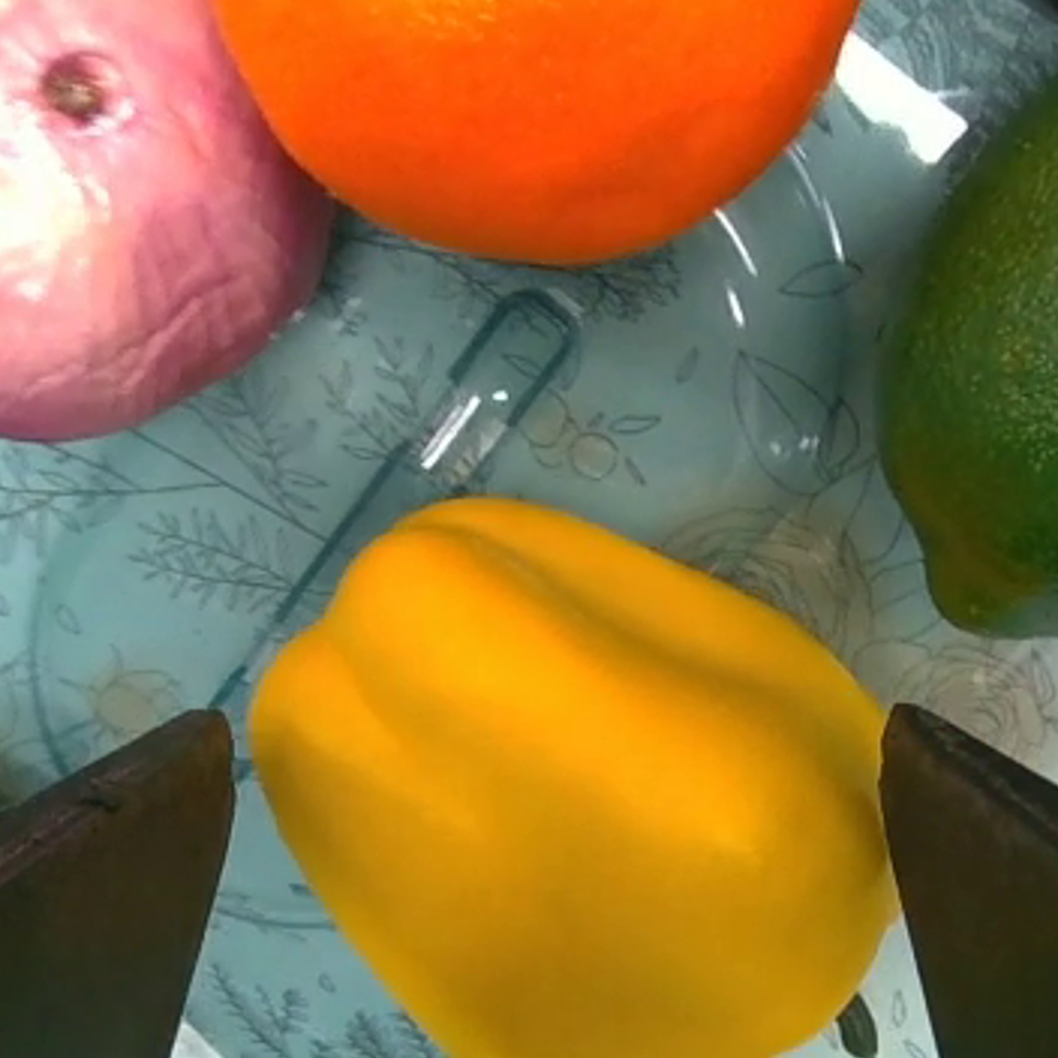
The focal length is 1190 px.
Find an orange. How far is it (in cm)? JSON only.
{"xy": [521, 52], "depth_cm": 11.1}
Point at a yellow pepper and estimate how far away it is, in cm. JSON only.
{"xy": [569, 779], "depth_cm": 13.8}
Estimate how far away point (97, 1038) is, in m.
0.107
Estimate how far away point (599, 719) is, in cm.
13.8
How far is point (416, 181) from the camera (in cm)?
12.6
